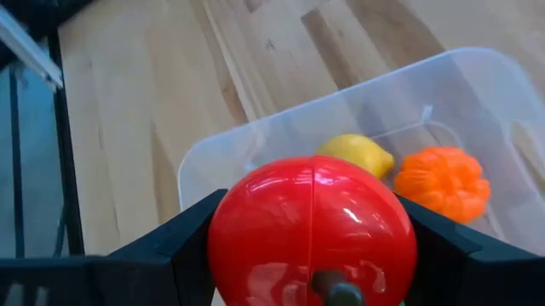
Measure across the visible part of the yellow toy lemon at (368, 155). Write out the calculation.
Real size ≈ 4.9 cm
Opposite edges: (328, 139), (393, 165)
Size in the image = √((393 - 328)² + (165 - 139)²) = 70 px
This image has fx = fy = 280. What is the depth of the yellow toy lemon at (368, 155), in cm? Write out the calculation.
Depth = focal length · real size / size in the image = 280 · 4.9 / 70 = 19.6 cm
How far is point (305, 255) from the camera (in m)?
0.067
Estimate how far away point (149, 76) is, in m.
0.328
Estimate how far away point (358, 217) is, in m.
0.068
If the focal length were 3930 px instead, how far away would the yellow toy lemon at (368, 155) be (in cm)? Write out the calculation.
Depth = focal length · real size / size in the image = 3930 · 4.9 / 70 = 275.1 cm
